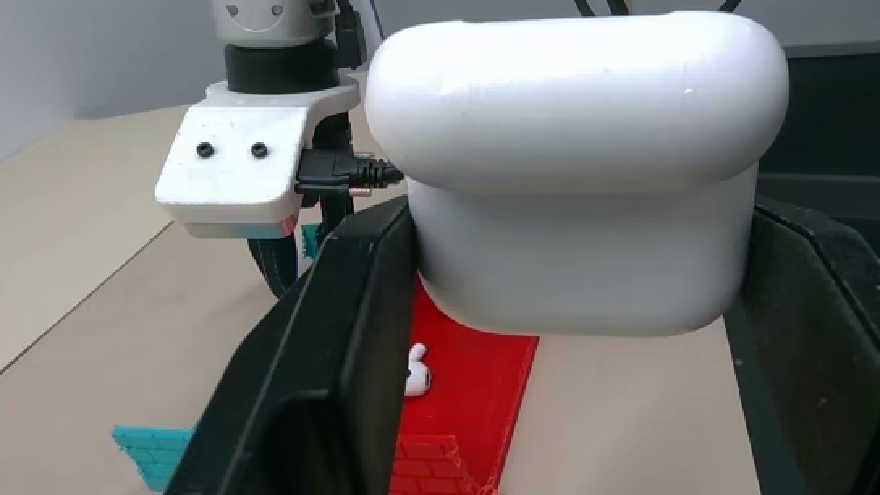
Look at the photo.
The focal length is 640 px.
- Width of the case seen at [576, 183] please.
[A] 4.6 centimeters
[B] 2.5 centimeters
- [A]
